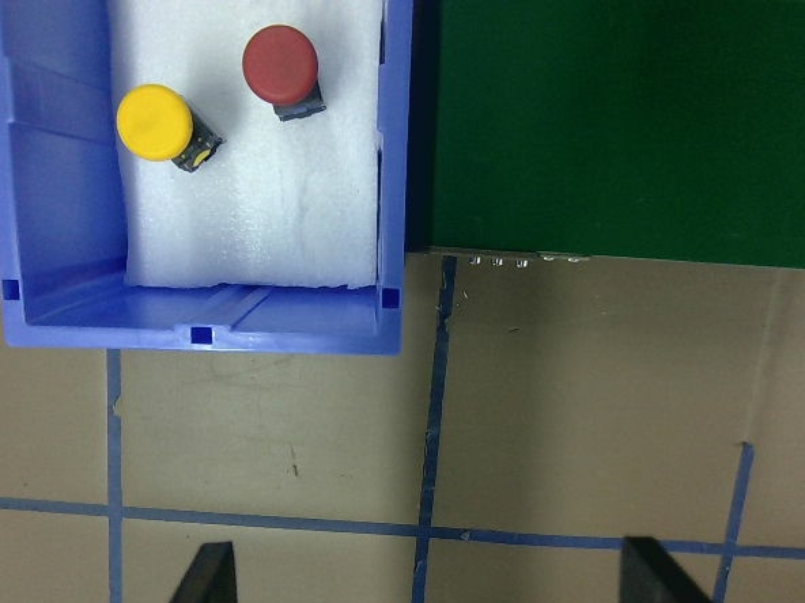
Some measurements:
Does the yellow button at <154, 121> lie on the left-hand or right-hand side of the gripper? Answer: Left.
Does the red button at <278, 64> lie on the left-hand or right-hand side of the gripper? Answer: Left.
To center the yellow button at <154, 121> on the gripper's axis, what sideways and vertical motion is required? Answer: Left by 12.7 cm, up by 14.5 cm.
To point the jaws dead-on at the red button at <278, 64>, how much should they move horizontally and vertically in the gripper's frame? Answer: Left by 6.2 cm, up by 17.2 cm.
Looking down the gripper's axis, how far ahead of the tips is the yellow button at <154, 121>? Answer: Roughly 18.1 cm.
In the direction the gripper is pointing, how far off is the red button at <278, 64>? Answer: Roughly 17.9 cm.
